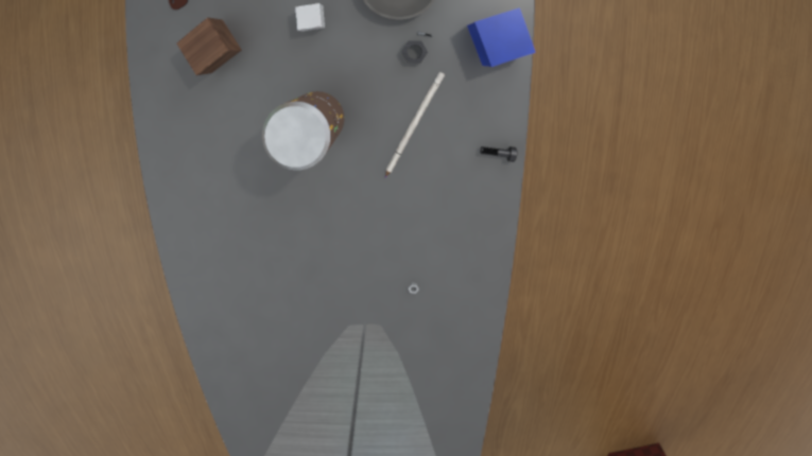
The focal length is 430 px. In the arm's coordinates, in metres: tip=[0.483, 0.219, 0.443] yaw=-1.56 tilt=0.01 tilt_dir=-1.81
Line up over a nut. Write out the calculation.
Nut: at (414, 44)
Where the gripper would land: (388, 113)
Offset right in the picture ≈ 0.030 m
Offset up in the picture ≈ 0.083 m
Picture right, in the arm's axes = (cos(yaw), sin(yaw)) = (cos(-1.56), sin(-1.56)) = (0.011, -1.000)
Picture up, in the arm's axes = (-sin(yaw), cos(yaw)) = (1.000, 0.011)
Move = offset right · picture right + offset up · picture up = 0.030 · (0.011, -1.000) + 0.083 · (1.000, 0.011) = (0.083, -0.029) m
Goal = tip + move = (0.483, 0.219) + (0.083, -0.029) = (0.566, 0.190) m
Distance to move = √(0.083² + (-0.029)²) = 0.088 m
Lined up already (within 0.02 m)? 0.088 ≥ 0.02, so no
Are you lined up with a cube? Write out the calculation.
Cube: at (310, 17)
Where the gripper would land: (388, 113)
Offset right in the picture ≈ -0.084 m
Offset up in the picture ≈ 0.117 m
Picture right, in the arm's axes = (cos(yaw), sin(yaw)) = (cos(-1.56), sin(-1.56)) = (0.011, -1.000)
Picture up, in the arm's axes = (-sin(yaw), cos(yaw)) = (1.000, 0.011)
Move = offset right · picture right + offset up · picture up = -0.084 · (0.011, -1.000) + 0.117 · (1.000, 0.011) = (0.116, 0.085) m
Goal = tip + move = (0.483, 0.219) + (0.116, 0.085) = (0.599, 0.304) m
Distance to move = √(0.116² + 0.085²) = 0.144 m
Lined up (within 0.02 m)? 0.144 ≥ 0.02, so no
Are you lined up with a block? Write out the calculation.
Block: at (501, 38)
Where the gripper would land: (388, 113)
Offset right in the picture ≈ 0.120 m
Offset up in the picture ≈ 0.091 m
Picture right, in the arm's axes = (cos(yaw), sin(yaw)) = (cos(-1.56), sin(-1.56)) = (0.011, -1.000)
Picture up, in the arm's axes = (-sin(yaw), cos(yaw)) = (1.000, 0.011)
Move = offset right · picture right + offset up · picture up = 0.120 · (0.011, -1.000) + 0.091 · (1.000, 0.011) = (0.092, -0.119) m
Goal = tip + move = (0.483, 0.219) + (0.092, -0.119) = (0.575, 0.100) m
Distance to move = √(0.092² + (-0.119)²) = 0.150 m
Lined up (within 0.02 m)? 0.150 ≥ 0.02, so no
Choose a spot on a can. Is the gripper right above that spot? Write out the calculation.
Can: at (303, 129)
Where the gripper would land: (388, 113)
Offset right in the picture ≈ -0.076 m
Offset up in the picture ≈ 0.004 m
Picture right, in the arm's axes = (cos(yaw), sin(yaw)) = (cos(-1.56), sin(-1.56)) = (0.011, -1.000)
Picture up, in the arm's axes = (-sin(yaw), cos(yaw)) = (1.000, 0.011)
Move = offset right · picture right + offset up · picture up = -0.076 · (0.011, -1.000) + 0.004 · (1.000, 0.011) = (0.003, 0.076) m
Goal = tip + move = (0.483, 0.219) + (0.003, 0.076) = (0.486, 0.295) m
Distance to move = √(0.003² + 0.076²) = 0.076 m
Lined up (within 0.02 m)? 0.076 ≥ 0.02, so no
